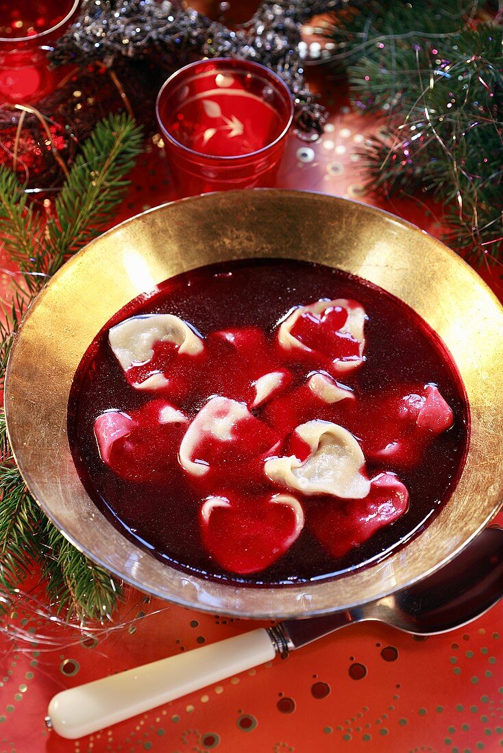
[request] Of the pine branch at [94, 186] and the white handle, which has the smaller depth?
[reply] the white handle
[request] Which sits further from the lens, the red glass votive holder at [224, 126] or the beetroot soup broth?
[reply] the red glass votive holder
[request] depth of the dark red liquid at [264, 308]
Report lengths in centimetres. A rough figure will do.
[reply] 54 centimetres
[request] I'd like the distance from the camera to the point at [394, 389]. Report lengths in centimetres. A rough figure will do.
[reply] 52 centimetres
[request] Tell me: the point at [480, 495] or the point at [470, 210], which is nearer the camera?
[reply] the point at [480, 495]
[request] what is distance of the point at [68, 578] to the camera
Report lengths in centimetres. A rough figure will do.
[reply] 49 centimetres
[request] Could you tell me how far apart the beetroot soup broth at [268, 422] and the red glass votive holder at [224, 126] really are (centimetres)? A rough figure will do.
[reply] 18 centimetres
